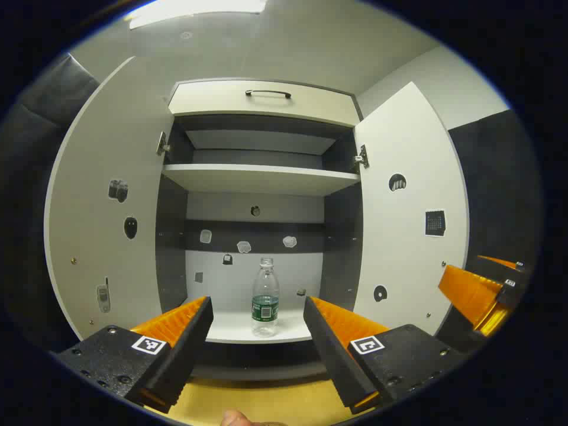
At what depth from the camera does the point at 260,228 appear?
0.619 metres

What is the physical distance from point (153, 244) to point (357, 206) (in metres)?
0.481

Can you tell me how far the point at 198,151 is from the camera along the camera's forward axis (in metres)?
0.606

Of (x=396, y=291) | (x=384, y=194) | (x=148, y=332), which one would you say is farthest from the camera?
(x=384, y=194)

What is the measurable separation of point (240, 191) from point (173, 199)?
220mm

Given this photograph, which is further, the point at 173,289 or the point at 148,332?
the point at 173,289

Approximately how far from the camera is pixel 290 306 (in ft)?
1.873

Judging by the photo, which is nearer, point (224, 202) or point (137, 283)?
point (137, 283)

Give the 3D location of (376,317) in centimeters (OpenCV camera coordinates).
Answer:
(19.5, 23.3, 29.2)

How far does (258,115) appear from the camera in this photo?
1.270 ft

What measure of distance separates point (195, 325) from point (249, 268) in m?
0.528

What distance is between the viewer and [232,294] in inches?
22.79

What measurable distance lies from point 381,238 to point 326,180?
212 mm

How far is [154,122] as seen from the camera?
10.32 inches

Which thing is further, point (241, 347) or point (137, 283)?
point (241, 347)

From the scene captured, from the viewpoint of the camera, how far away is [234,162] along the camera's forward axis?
24.71 inches

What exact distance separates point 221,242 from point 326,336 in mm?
559

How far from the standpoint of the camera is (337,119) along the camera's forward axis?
40.1 centimetres

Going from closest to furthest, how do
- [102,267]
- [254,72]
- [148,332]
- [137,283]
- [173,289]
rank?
[148,332], [102,267], [137,283], [173,289], [254,72]

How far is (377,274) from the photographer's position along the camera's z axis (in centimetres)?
33.2

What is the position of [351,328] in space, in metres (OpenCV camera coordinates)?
(0.044, 0.078, 0.090)

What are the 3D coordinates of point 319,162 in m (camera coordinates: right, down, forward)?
(0.137, -0.213, 0.676)

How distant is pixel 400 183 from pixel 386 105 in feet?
0.642
